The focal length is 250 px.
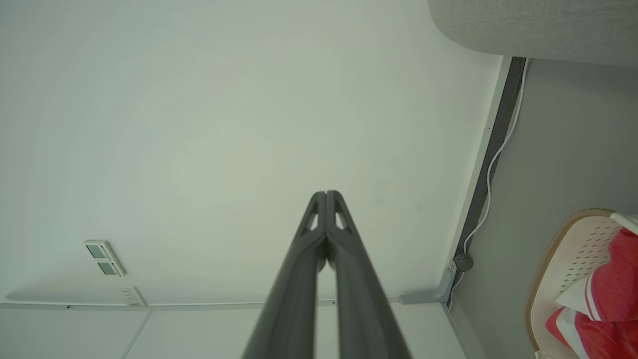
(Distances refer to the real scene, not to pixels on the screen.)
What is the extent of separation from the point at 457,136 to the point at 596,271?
1.241 feet

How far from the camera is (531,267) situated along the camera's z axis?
54.6cm

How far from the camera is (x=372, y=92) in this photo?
0.567 meters

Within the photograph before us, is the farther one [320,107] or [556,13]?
[320,107]

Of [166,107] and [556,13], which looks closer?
[556,13]

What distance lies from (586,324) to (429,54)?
0.533 metres

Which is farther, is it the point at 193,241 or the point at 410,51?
the point at 193,241

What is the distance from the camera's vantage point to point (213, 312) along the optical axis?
34.74 inches

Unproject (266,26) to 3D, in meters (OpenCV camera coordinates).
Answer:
(-0.108, -0.308, 0.494)

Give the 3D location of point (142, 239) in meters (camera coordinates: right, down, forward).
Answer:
(-0.555, 0.192, 0.759)

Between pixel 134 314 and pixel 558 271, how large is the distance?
1225 mm

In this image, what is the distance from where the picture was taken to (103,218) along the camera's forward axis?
0.719 m

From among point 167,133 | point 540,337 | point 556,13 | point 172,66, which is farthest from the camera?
point 167,133

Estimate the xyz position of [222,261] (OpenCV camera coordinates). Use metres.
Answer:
(-0.320, 0.271, 0.804)

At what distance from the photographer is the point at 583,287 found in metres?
0.341

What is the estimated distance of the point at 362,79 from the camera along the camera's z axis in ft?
1.814

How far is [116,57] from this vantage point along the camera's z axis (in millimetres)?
512

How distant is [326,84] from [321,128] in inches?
4.04

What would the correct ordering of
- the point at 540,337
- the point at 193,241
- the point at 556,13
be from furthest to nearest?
the point at 193,241 > the point at 540,337 > the point at 556,13

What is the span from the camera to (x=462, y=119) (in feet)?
1.966

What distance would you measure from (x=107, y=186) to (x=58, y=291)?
61.7cm

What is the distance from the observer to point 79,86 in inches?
21.13

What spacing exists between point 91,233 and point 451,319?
1187mm
